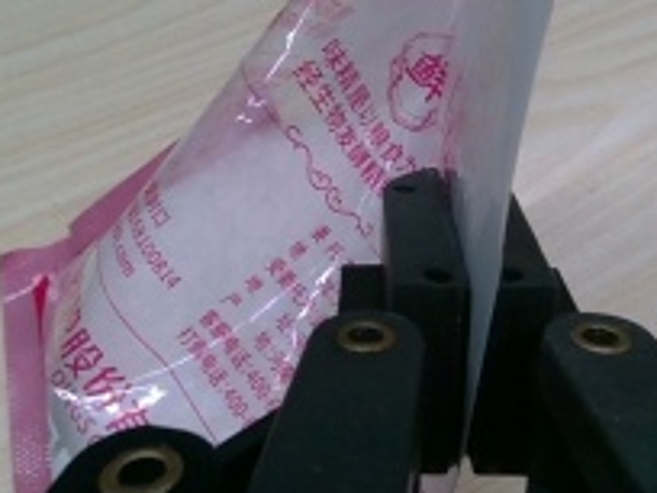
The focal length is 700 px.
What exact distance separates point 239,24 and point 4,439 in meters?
0.158

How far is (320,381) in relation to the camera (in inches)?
2.69

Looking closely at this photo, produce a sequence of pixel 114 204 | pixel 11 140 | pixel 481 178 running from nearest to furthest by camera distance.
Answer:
pixel 481 178, pixel 114 204, pixel 11 140

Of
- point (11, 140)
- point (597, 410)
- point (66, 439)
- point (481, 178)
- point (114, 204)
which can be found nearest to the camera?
point (597, 410)

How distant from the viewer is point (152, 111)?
0.243 metres

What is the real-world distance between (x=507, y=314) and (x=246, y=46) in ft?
0.645

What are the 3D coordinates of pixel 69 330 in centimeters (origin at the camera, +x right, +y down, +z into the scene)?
(-6.9, 2.2, 19.6)

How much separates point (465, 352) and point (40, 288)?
0.528 feet

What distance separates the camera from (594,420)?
61mm

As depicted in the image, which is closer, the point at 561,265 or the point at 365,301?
the point at 365,301

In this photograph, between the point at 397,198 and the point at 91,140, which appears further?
the point at 91,140

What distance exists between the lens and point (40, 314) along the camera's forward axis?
206 millimetres

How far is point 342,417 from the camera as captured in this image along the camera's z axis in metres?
0.063

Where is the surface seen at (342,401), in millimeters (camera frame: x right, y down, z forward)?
(1, 14, 65)

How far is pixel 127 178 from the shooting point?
8.97 inches

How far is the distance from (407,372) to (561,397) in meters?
0.016

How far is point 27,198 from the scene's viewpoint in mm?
230

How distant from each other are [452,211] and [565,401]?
3.9 cm

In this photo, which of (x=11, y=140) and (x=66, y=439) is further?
(x=11, y=140)

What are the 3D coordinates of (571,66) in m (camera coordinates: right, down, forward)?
(0.084, -0.062, 0.233)

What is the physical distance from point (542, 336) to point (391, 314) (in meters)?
0.017

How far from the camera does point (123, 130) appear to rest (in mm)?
239

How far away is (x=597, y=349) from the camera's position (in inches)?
2.82
